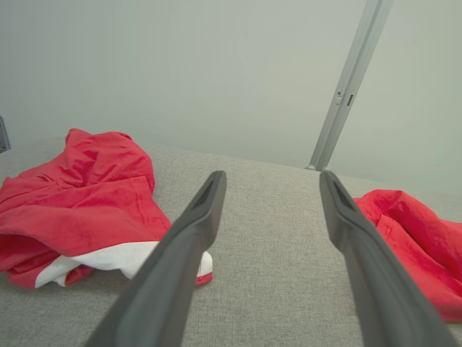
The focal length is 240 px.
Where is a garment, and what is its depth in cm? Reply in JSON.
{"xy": [75, 220], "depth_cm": 17.1}
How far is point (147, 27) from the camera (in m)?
0.588
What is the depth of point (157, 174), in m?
0.347
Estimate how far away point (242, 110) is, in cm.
71.4
